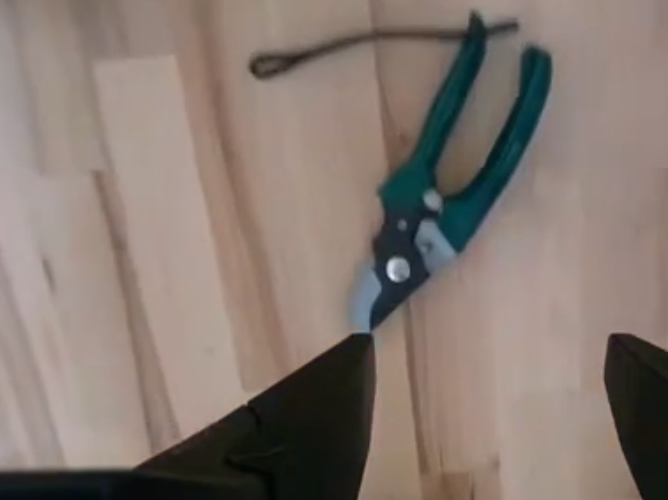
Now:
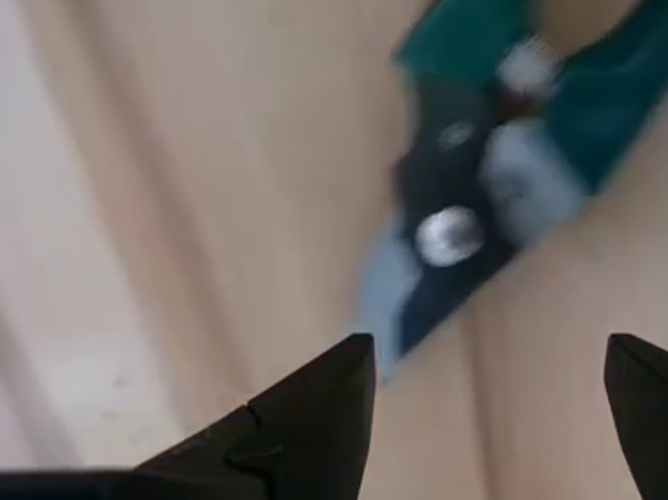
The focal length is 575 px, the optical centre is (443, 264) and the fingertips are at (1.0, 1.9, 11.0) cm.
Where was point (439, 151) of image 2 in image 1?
[394, 231]
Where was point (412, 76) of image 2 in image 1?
[382, 202]
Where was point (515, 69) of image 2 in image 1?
[426, 200]
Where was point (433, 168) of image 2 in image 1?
[392, 238]
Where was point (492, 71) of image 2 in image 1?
[417, 200]
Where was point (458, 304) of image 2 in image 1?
[401, 301]
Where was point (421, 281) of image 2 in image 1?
[384, 290]
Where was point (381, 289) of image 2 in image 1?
[366, 294]
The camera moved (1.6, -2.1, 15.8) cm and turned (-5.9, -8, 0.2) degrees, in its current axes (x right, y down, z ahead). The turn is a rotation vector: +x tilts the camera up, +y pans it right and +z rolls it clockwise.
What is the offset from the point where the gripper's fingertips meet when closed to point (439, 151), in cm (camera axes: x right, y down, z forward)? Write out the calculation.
Same point in image 1: (394, 231)
Lens distortion: small
Without the rotation = (394, 231) rotated by (5.9, 8, -0.2) degrees = (474, 171)
Parallax in x = 474 − 439 = 35 px
Pixels from centre = 474 − 443 = 31 px
Depth = (focal length × move right − pixels from centre × move ahead) / parallax = (575 × 1.6 − 31 × 15.8) / 35 = (920 − 489.8) / 35 = 430.2 / 35 = 12.3 cm
Right of the camera = (x − centre x) × depth / focal length = (439 − 443) × 12.3 / 575 = -0.1 cm
Down from the camera = (y − centre y) × depth / focal length = (151 − 264) × 12.3 / 575 = -2.4 cm
Offset = (right, down, depth) − fingertips = (-0.1, -2.4, 12.3) − (1.0, 1.9, 11.0) = (-1.1, -4.3, 1.3) cm
Between the fingers? no
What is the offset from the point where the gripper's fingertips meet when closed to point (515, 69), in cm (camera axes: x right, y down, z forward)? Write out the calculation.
Same point in image 1: (426, 200)
Lens distortion: small
Without the rotation = (426, 200) rotated by (5.9, 8, -0.2) degrees = (507, 138)
Parallax in y = 138 − 69 = 69 px
Pixels from centre = 138 − 264 = -126 px
Depth = (focal length × move down − pixels from centre × move ahead) / parallax = (575 × (-2.1) − (-126) × 15.8) / 69 = (-1207.5 − (-1990.8)) / 69 = 783.3 / 69 = 11.4 cm
Right of the camera = (x − centre x) × depth / focal length = (515 − 443) × 11.4 / 575 = 1.4 cm
Down from the camera = (y − centre y) × depth / focal length = (69 − 264) × 11.4 / 575 = -3.9 cm
Offset = (right, down, depth) − fingertips = (1.4, -3.9, 11.4) − (1.0, 1.9, 11.0) = (0.4, -5.8, 0.4) cm
Between the fingers? no
